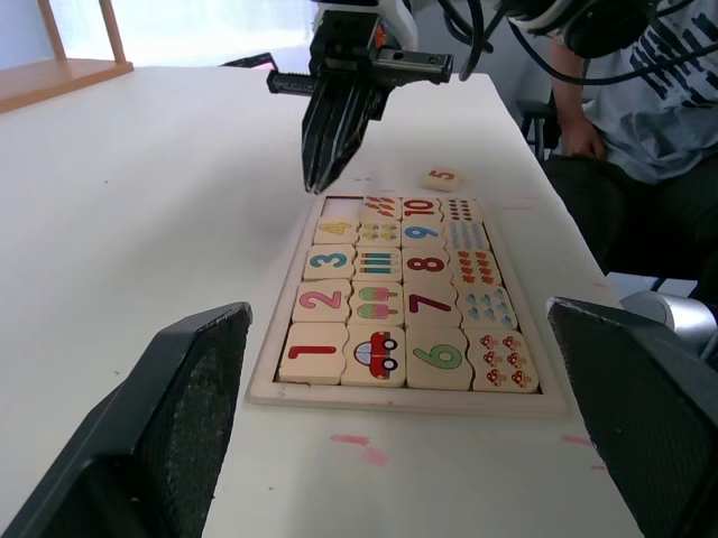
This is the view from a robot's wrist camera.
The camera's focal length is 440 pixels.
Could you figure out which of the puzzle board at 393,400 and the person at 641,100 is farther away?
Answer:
The person
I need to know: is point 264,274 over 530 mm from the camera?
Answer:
No
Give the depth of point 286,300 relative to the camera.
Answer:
233 mm
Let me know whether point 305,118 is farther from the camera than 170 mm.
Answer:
Yes
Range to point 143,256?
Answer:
270 mm
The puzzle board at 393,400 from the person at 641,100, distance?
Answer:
984 mm
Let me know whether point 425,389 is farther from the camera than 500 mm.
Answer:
No
